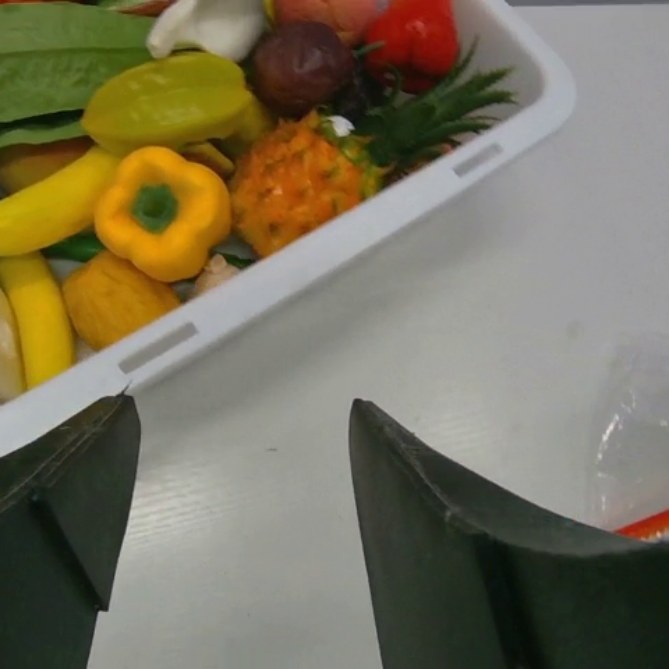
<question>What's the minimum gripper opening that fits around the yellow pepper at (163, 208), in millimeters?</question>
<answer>About 66 mm across.</answer>
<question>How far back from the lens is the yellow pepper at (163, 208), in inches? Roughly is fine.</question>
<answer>Its depth is about 13 in.</answer>
